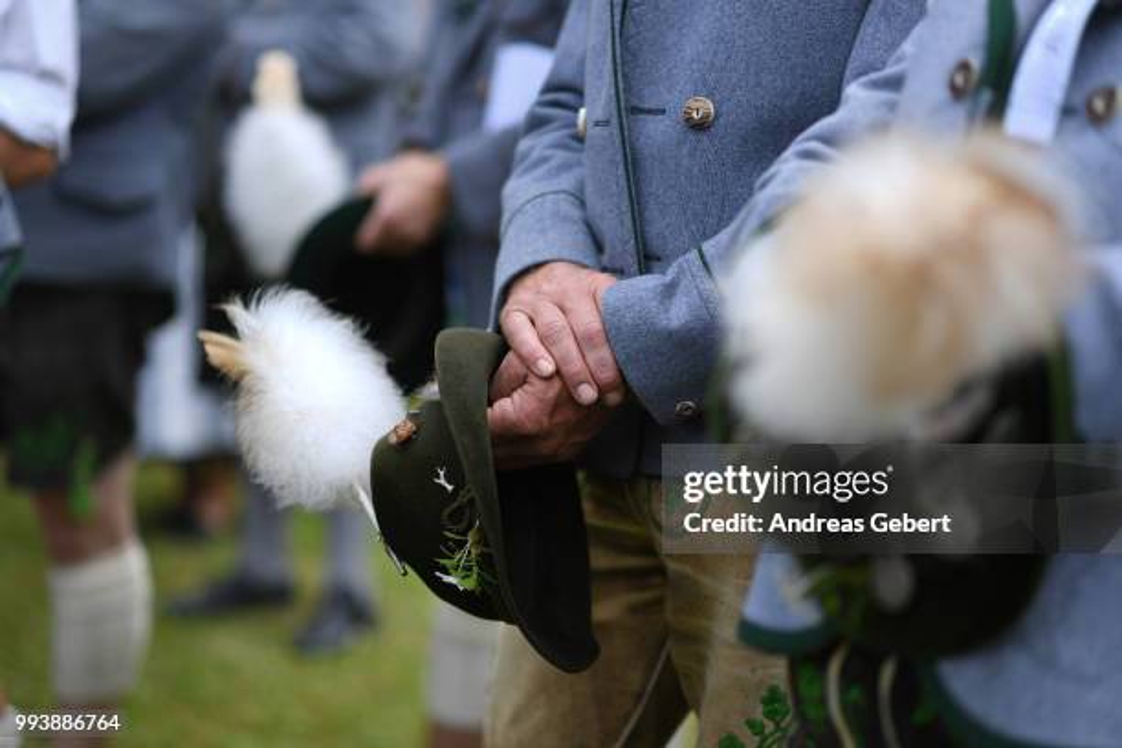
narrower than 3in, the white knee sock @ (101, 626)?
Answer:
no
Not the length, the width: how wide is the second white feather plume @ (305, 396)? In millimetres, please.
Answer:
123mm
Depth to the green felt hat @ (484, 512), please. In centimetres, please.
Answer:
160.4cm
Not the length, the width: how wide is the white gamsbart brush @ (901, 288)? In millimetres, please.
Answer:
149mm
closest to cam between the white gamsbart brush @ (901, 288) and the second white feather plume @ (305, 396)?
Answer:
the white gamsbart brush
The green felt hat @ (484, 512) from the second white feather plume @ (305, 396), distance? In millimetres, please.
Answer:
174mm
